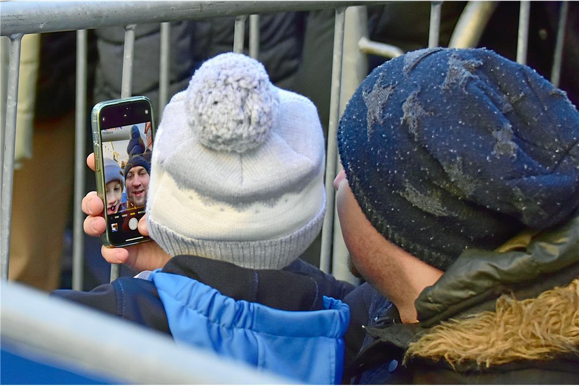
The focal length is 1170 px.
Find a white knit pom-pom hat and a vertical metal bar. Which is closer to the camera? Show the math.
White knit pom-pom hat: at (236, 169), depth: about 142.7 cm
Vertical metal bar: at (333, 139), depth: about 208.2 cm
Compare the depths: 142.7 < 208.2
Closer to the camera: white knit pom-pom hat
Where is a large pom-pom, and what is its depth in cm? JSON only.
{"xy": [231, 103], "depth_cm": 138.5}
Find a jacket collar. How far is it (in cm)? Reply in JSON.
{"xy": [251, 283], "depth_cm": 144.4}
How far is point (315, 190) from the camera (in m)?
1.52
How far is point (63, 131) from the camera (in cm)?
283.8
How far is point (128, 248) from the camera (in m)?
1.71
